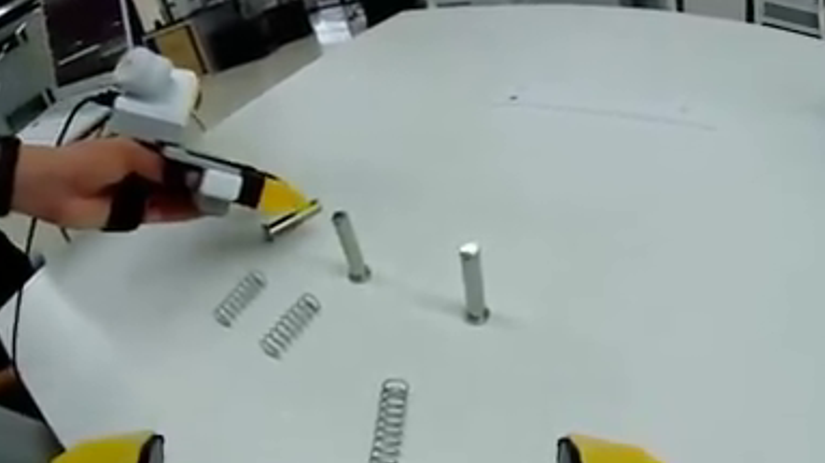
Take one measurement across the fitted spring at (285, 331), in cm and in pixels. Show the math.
Physical size ≈ 5.6 cm
Edges: (267, 353), (315, 298)
Size in the image = √((315 − 267)² + (353 − 298)²) = 73 px
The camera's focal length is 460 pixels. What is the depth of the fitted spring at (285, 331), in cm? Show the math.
Distance = focal length × physical size / size in the image = 460 × 5.6 / 73 = 35.3 cm
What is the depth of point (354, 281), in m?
0.351
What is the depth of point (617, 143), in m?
0.401
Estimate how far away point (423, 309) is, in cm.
30.9
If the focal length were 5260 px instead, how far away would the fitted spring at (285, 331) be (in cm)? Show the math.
Distance = focal length × physical size / size in the image = 5260 × 5.6 / 73 = 403.5 cm
